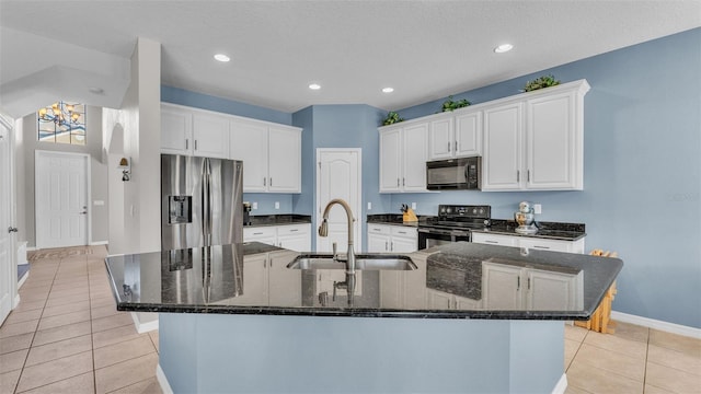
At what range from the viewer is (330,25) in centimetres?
258

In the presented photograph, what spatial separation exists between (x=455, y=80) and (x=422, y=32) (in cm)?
128

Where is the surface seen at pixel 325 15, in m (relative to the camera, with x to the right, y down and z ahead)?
(-0.20, -1.43, 2.44)

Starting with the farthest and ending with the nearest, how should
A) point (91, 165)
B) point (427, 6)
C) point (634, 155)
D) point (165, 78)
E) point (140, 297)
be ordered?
point (91, 165), point (165, 78), point (634, 155), point (427, 6), point (140, 297)

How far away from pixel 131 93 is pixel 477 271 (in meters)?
3.50

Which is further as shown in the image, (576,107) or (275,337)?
(576,107)

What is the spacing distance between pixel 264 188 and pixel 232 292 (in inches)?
142

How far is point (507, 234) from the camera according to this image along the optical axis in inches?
126

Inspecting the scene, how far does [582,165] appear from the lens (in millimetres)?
3096

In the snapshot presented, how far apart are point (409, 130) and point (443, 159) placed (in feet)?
2.31

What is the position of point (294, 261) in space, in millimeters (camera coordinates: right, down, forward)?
(-310, 352, 1695)

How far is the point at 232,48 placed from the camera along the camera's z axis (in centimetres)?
298

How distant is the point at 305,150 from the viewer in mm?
4945

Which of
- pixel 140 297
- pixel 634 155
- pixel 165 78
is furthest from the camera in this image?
pixel 165 78

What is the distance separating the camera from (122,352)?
7.99 feet

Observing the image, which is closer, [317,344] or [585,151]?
[317,344]

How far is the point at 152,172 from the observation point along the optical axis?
9.24 feet

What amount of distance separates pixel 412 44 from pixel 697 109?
2.51 metres

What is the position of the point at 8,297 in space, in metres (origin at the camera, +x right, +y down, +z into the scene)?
(-3.49, 1.02, 3.15)

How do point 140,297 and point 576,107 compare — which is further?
point 576,107

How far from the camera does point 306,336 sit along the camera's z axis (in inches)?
49.4

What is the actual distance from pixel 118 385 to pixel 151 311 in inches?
62.3

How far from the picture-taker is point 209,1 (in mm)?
2258
